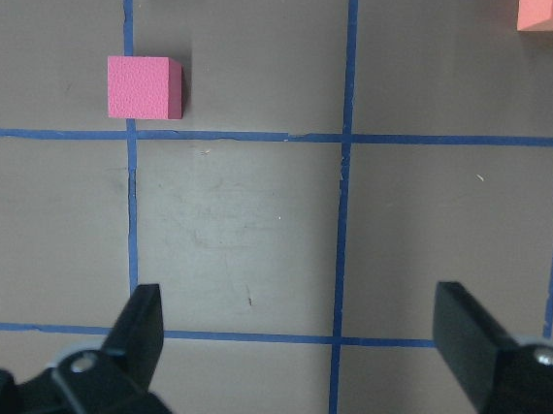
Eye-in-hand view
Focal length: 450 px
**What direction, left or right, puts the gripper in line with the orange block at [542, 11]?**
right

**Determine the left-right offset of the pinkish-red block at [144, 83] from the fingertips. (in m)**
left by 0.14

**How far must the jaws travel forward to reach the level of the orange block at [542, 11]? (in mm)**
308

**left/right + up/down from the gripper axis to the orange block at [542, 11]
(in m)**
right by 0.24 and up by 0.14

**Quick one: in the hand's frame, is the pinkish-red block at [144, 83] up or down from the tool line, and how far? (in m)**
up by 0.07

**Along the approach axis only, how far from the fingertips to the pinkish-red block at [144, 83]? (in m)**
0.30

